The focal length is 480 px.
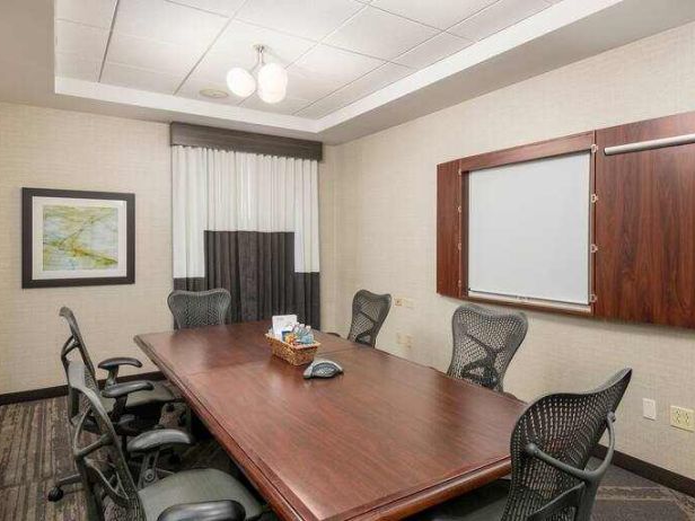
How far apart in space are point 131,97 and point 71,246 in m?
1.41

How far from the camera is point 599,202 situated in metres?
2.86

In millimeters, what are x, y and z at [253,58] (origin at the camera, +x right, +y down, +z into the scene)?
(-659, -1426, 3383)

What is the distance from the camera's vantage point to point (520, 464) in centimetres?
111

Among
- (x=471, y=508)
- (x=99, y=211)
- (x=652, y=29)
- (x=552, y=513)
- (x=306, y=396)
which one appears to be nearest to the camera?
(x=552, y=513)

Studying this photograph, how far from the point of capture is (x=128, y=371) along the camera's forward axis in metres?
4.54

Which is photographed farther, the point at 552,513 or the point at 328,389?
the point at 328,389

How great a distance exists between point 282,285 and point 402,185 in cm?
173

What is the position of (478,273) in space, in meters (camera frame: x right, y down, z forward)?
(1.06, 0.10, 3.79)

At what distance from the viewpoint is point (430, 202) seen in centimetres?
425

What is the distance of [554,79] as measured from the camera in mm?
3162

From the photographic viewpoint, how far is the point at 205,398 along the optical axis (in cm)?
205

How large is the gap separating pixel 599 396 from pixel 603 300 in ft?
6.41

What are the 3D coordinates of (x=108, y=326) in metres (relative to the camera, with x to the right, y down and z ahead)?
(-2.19, 0.61, 4.49)

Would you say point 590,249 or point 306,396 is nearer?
point 306,396

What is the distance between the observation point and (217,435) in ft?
5.70

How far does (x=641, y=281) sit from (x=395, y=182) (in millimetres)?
2531

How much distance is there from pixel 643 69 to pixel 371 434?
101 inches

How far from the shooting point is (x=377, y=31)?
294 cm

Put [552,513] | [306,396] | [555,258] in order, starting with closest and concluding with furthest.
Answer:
[552,513] < [306,396] < [555,258]

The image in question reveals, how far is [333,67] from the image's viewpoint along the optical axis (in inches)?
140

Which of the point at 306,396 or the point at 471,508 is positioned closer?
the point at 471,508

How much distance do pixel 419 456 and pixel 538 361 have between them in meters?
2.15
